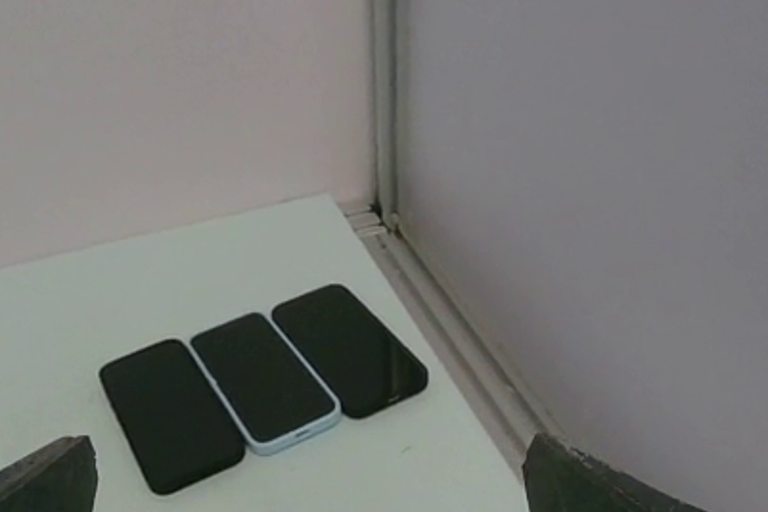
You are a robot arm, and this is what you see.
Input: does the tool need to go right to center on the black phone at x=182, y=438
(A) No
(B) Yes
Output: A
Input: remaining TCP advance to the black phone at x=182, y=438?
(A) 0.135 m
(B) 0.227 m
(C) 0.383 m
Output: B
